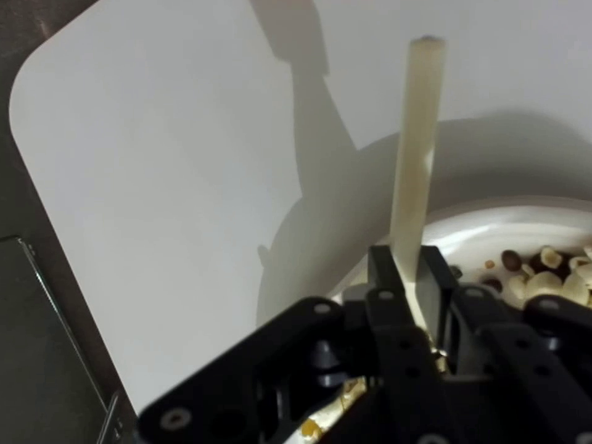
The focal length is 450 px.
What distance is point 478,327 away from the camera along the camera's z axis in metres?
0.11

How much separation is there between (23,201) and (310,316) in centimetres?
133.9

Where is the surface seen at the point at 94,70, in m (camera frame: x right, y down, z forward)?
(-0.124, -0.094, 0.290)

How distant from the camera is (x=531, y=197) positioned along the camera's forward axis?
0.19 meters

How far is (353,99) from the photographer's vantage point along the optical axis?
239 millimetres

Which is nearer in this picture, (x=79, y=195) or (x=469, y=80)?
(x=469, y=80)

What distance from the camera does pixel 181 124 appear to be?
27.1cm

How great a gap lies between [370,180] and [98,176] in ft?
0.56

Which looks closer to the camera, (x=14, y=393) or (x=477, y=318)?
(x=477, y=318)

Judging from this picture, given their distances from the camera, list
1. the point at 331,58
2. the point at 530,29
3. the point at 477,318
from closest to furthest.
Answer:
1. the point at 477,318
2. the point at 530,29
3. the point at 331,58

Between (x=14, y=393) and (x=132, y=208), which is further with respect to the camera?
(x=14, y=393)

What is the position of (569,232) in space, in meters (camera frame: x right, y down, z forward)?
(0.116, 0.004, 0.186)

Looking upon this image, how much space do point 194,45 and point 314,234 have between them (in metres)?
0.13

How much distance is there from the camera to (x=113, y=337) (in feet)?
0.92

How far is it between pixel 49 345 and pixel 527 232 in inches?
50.32

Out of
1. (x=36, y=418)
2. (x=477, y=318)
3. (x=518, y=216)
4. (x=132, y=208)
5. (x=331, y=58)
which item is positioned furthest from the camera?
(x=36, y=418)

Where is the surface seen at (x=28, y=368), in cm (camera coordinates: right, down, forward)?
(-68.6, 37.7, 120.7)

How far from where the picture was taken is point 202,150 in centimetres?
26.6

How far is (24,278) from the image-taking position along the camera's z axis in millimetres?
1233

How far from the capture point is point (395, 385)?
0.275ft

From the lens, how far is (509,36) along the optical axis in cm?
21.7

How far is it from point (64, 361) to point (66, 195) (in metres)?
1.06

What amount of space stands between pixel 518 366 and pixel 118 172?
0.26m
